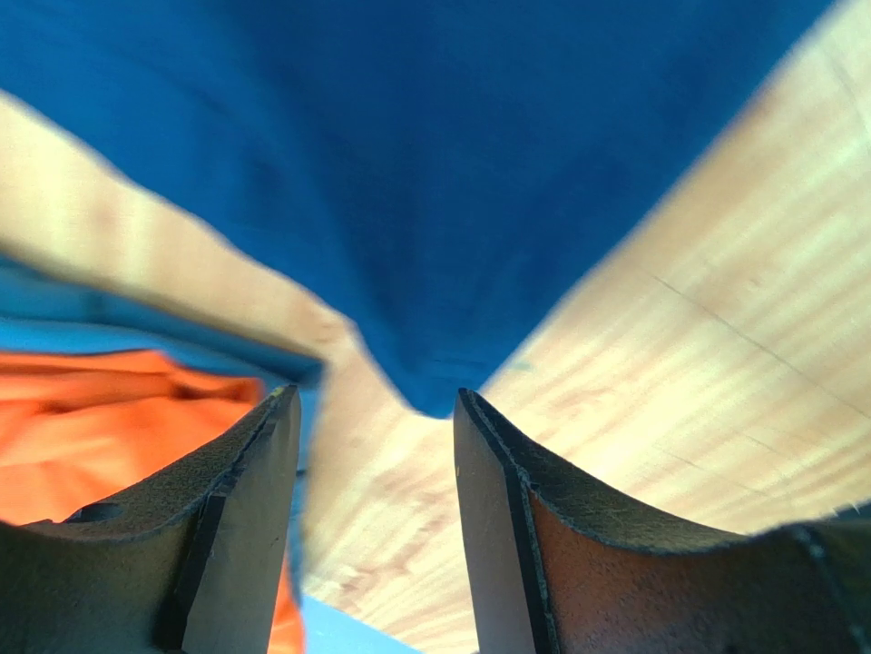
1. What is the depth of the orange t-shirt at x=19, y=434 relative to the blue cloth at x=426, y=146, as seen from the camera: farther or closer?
farther
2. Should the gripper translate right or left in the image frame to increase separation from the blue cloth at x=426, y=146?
left
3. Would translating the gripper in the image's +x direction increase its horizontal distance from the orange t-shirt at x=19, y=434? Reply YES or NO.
YES
